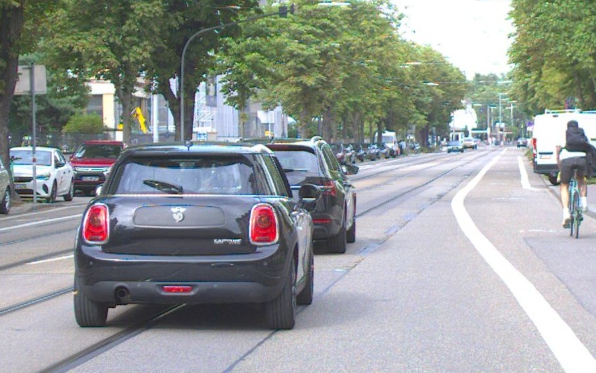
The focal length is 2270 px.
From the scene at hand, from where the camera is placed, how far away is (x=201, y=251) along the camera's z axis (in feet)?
54.2

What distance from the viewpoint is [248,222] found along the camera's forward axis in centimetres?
1663

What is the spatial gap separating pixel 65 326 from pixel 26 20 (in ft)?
124

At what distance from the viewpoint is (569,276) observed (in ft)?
77.8

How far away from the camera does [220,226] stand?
54.5 ft

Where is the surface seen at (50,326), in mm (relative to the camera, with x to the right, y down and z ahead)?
(-1908, 1075, 17523)

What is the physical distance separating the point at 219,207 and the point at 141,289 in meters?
0.82

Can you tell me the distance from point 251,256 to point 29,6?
38851 mm

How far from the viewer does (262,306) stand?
16722 mm

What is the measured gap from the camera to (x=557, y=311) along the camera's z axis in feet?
62.6

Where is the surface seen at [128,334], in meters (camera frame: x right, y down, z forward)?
(-1.27, 1.09, 16.95)

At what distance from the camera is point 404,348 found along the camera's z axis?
15.9 m

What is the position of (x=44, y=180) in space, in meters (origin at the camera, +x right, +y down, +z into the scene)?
(-6.50, -0.16, 58.07)

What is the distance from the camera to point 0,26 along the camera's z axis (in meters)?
54.5

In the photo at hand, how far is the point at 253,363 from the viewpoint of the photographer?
590 inches

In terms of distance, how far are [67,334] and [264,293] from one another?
1557 millimetres
